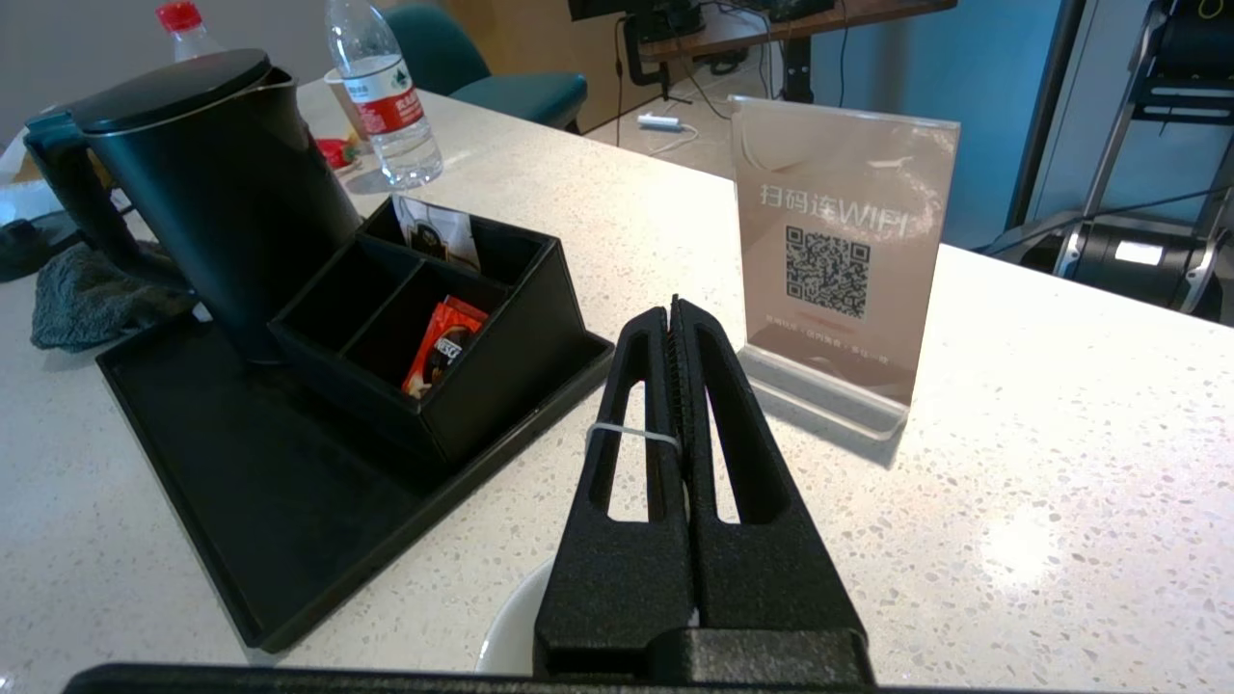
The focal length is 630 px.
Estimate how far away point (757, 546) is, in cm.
7.7
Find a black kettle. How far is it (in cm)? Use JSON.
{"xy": [195, 131], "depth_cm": 37.5}
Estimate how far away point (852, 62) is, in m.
1.466
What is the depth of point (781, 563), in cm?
7.5
